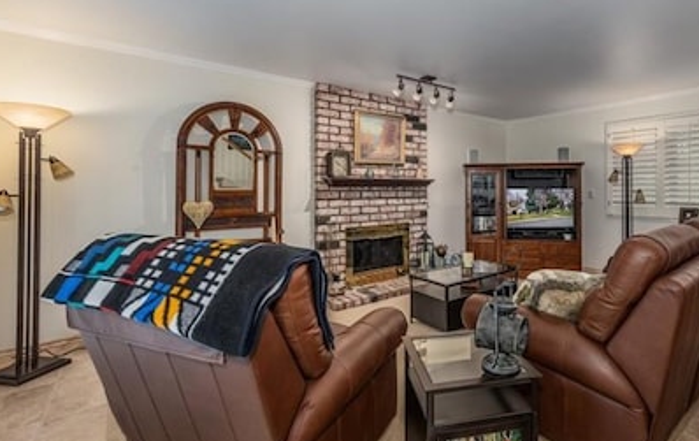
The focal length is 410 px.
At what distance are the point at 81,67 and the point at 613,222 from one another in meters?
5.57

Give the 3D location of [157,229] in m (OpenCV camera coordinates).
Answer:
(-1.50, 0.06, 3.76)

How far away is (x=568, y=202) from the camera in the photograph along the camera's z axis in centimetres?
487

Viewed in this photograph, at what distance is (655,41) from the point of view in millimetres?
2593

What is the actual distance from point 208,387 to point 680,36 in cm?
352

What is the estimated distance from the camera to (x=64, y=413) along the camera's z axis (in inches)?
99.9

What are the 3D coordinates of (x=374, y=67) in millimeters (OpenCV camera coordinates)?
(273, -1395, 3673)

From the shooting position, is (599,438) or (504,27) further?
(504,27)

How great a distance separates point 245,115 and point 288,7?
155cm

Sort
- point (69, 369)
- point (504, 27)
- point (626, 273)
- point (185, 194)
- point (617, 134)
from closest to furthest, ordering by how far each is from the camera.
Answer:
1. point (626, 273)
2. point (504, 27)
3. point (69, 369)
4. point (185, 194)
5. point (617, 134)

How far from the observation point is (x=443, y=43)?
9.74 ft

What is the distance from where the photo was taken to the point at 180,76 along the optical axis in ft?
12.4

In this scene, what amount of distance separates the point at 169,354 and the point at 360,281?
3.32 m

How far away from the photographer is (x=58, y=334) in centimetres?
355

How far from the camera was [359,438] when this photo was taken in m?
1.76

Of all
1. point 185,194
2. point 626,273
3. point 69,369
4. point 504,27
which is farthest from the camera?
point 185,194

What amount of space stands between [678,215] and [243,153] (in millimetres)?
4623

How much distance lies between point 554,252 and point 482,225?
1.00 metres

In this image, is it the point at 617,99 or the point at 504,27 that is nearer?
the point at 504,27

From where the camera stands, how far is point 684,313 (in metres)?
1.28

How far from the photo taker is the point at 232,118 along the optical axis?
3.93m

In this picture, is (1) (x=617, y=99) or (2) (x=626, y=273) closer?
(2) (x=626, y=273)

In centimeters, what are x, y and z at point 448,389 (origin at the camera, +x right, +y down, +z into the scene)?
(36, 58, 139)
